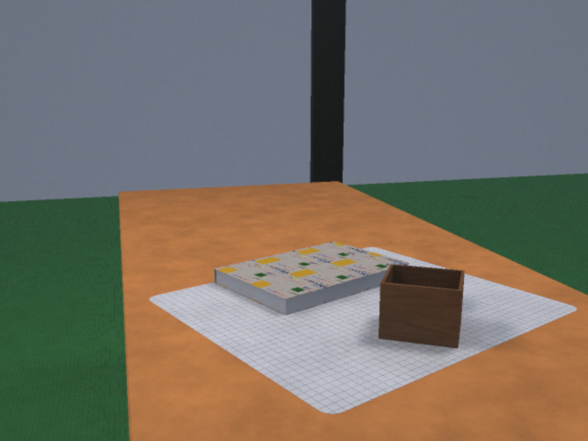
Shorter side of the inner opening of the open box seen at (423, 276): 70 mm
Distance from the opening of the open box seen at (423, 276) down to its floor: 64 mm
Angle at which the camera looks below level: 13 degrees
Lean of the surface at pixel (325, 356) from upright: 90 degrees
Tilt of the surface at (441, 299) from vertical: 0 degrees
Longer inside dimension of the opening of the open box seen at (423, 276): 82 mm
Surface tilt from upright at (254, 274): 90 degrees
